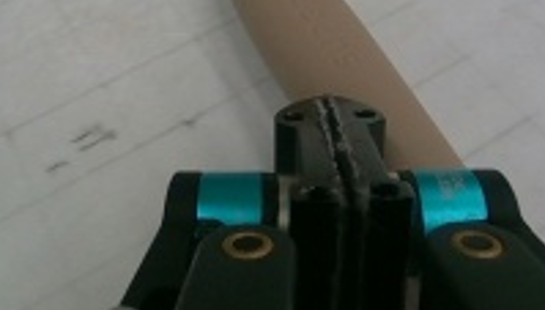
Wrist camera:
> Less than 0.31 m from the camera: is that where point <12, 9> is? (Y/N)
Y.
> Say which is nearer to the lens: point <151, 212> or point <116, 12>.
Point <151, 212> is closer.
> Not the pixel distance, the real one: how far is point <151, 212> from point <466, 83>?
Close to 0.072 m.
> Estimate the real-world distance between point <116, 12> and point <12, 9>.
About 0.027 m apart.
> Tell me the distance from the viewpoint to point <190, 135>.
It's 0.126 m away.
> Estimate the real-world distance between point <190, 135> and point <382, 6>.
My estimate is 0.056 m.
